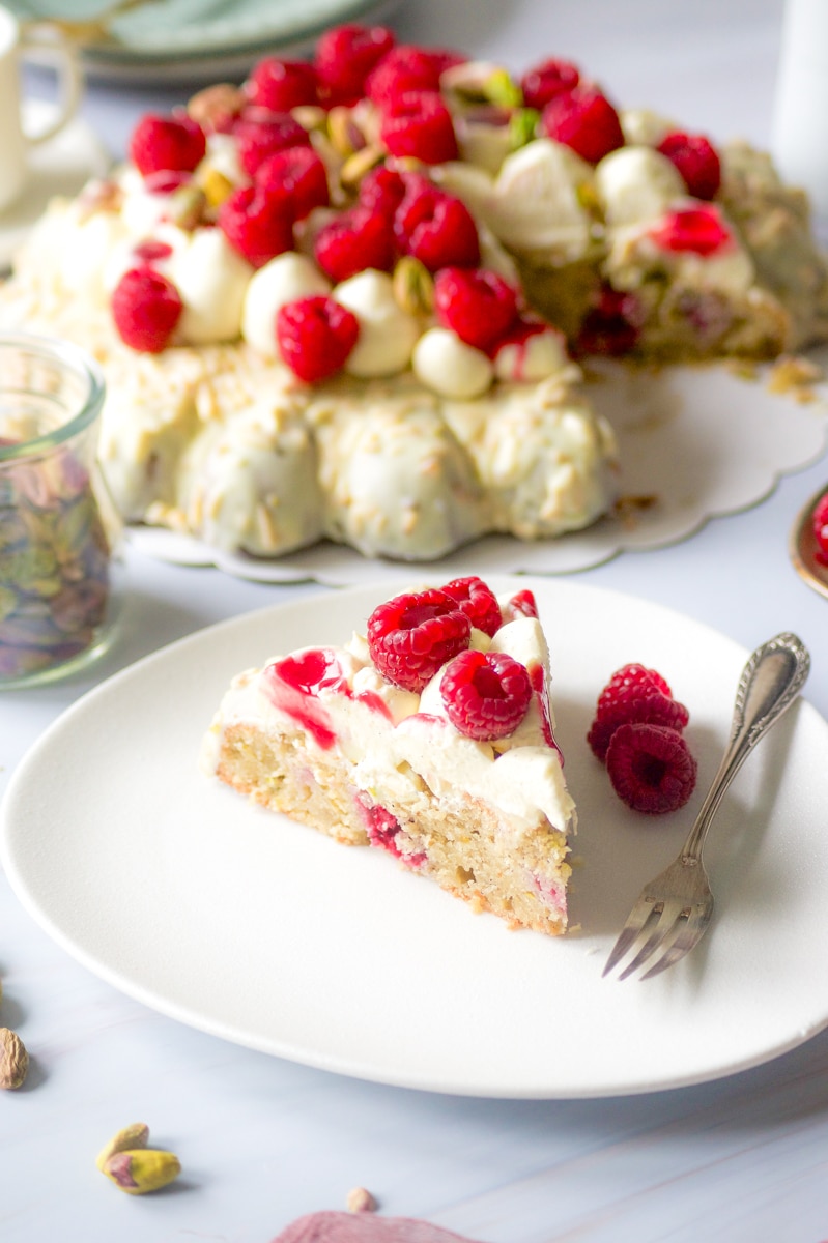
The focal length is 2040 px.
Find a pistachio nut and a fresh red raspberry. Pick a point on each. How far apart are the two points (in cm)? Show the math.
Pistachio nut: at (141, 1169), depth ≈ 43.4 cm
Fresh red raspberry: at (417, 636), depth ≈ 47.7 cm
Offset in the image plane ≈ 12.8 cm
Depth offset = 47.7 - 43.4 = 4.3 cm
Total distance = sqrt(offset in the image plane^2 + depth offset^2) = sqrt(12.8^2 + 4.3^2) = 13.5 cm
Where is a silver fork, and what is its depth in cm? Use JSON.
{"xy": [688, 877], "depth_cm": 47.1}
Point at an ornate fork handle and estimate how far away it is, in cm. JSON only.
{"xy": [751, 720], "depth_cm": 50.6}
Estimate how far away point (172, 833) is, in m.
0.498
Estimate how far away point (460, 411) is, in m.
0.622
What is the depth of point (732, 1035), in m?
0.440
